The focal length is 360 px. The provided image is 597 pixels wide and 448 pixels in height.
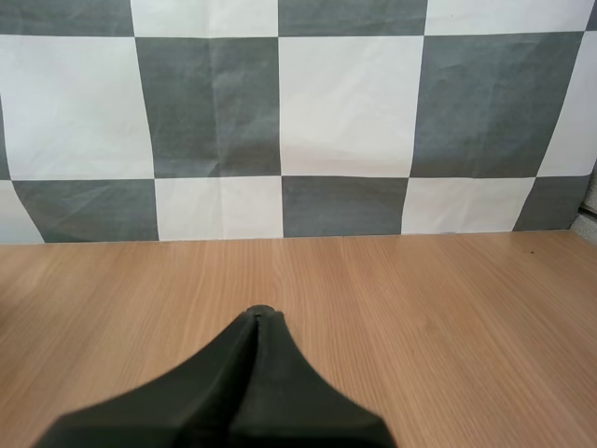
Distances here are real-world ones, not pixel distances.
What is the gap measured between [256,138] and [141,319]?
0.231 m

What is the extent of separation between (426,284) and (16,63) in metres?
0.496

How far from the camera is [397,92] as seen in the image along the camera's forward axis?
0.402 meters

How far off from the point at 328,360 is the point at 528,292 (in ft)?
0.758

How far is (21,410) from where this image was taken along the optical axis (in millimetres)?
252

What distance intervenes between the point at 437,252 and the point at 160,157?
1.142 feet

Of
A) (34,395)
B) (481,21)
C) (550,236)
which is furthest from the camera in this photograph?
(550,236)

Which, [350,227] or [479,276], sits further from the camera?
[350,227]

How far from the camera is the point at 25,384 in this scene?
268 mm

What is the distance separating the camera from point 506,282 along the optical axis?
387 mm

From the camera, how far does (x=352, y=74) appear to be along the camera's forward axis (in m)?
0.396

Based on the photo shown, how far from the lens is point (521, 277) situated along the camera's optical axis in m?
0.393

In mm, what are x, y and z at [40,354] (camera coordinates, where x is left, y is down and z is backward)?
(211, 103, -291)

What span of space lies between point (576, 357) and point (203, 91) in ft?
1.447

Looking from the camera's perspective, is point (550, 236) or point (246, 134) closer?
point (246, 134)

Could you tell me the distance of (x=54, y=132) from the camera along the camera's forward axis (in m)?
0.408

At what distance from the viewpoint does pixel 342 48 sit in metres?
0.387

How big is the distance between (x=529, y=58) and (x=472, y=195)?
0.521ft

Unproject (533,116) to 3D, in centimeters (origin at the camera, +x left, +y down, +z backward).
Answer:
(-26.3, -12.6, -40.7)

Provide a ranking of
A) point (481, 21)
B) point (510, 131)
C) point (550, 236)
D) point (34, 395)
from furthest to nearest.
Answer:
1. point (550, 236)
2. point (510, 131)
3. point (481, 21)
4. point (34, 395)

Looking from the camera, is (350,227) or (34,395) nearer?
(34,395)

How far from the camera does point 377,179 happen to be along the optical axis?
441 millimetres

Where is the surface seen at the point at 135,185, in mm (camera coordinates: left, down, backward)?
(199, -50, -435)
